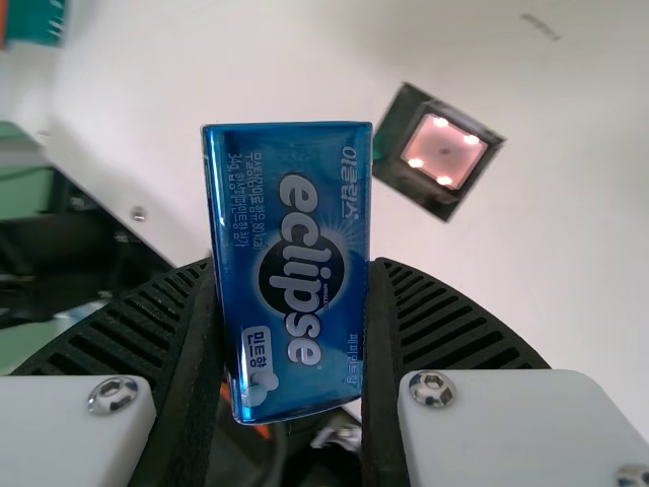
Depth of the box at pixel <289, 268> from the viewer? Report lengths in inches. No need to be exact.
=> 4
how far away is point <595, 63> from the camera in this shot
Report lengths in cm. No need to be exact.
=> 20
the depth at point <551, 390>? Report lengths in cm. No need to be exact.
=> 6
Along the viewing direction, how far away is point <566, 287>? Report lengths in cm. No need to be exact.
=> 23
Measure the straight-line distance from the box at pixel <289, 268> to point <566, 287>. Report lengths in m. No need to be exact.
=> 0.20
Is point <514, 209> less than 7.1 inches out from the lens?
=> No
